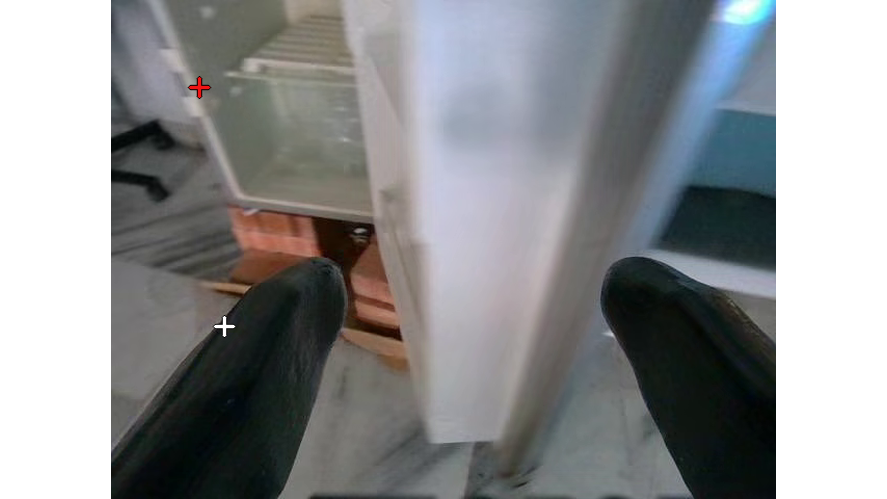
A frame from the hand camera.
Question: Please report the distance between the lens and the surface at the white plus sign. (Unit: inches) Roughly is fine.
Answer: Approx. 3 in.

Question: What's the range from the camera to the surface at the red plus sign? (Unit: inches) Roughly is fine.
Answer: Approx. 27 in.

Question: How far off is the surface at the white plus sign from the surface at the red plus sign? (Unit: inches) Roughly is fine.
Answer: Approx. 31 in.

